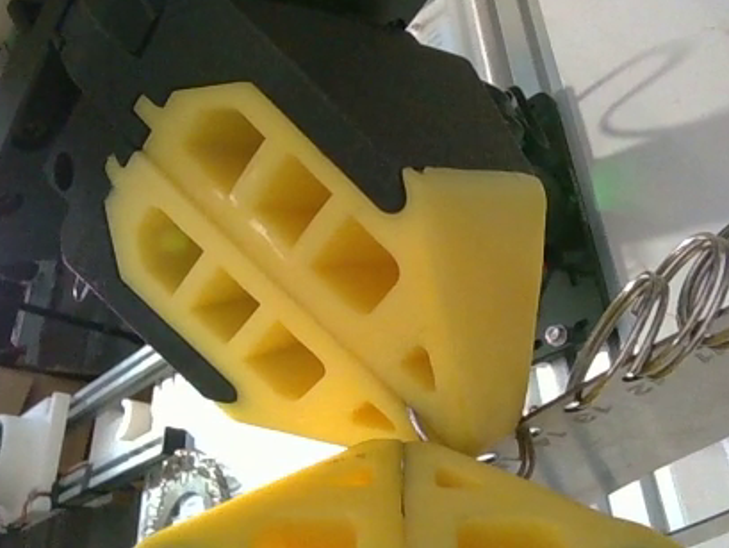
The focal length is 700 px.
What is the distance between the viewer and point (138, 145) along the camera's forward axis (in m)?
0.096

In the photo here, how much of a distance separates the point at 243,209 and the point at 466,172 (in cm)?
2.9

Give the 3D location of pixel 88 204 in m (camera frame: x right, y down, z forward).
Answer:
(-0.042, -0.011, 0.107)

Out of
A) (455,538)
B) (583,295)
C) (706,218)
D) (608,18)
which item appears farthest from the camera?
(608,18)

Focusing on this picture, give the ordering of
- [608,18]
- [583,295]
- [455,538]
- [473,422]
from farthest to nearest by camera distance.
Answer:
1. [608,18]
2. [583,295]
3. [473,422]
4. [455,538]

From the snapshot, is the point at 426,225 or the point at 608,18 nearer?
the point at 426,225

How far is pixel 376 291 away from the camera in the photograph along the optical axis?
0.298 feet

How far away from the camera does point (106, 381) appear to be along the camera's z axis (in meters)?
0.890

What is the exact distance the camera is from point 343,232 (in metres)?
0.087

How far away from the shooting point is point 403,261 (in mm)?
83

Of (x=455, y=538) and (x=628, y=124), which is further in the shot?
(x=628, y=124)

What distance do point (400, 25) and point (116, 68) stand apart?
6.5 cm

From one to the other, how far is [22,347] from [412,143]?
10.308 ft

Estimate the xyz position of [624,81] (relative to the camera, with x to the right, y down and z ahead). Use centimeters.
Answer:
(17.9, -13.2, 46.6)

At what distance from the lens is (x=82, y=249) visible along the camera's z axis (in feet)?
0.362

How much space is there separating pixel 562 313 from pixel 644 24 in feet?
0.702

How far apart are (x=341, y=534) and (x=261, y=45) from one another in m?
0.055

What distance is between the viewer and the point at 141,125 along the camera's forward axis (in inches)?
3.72

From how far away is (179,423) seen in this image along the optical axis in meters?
0.779

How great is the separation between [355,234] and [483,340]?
0.82 inches

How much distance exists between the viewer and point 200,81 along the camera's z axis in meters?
0.088

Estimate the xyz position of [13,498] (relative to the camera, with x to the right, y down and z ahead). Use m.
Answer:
(-0.435, 0.278, 0.907)

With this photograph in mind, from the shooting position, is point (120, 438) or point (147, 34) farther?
point (120, 438)
